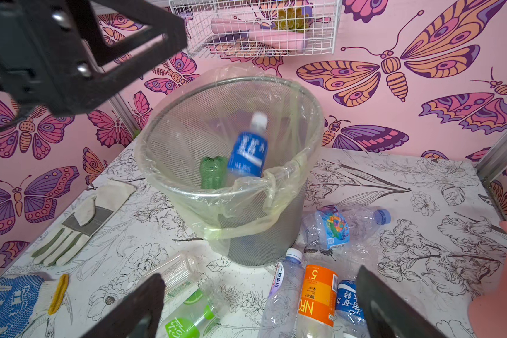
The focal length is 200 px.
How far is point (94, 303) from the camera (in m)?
0.42
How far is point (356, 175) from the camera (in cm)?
55.1
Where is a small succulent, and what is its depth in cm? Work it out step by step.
Position in the image: (291, 20)
Endpoints: (277, 17), (308, 21)
Size in the image = sqrt((308 - 277)^2 + (21 - 17)^2) = 31 px
Physical size: about 5.3 cm
Depth = focal length * physical size / size in the image = 200 * 5.3 / 31 = 34.2 cm
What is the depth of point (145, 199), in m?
0.59
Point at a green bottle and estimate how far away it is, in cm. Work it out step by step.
Position in the image: (211, 166)
Endpoints: (199, 172), (225, 172)
Size in the image = 225 - 199 = 26 px
Physical size: about 5.1 cm
Depth = focal length * physical size / size in the image = 200 * 5.1 / 26 = 39.2 cm
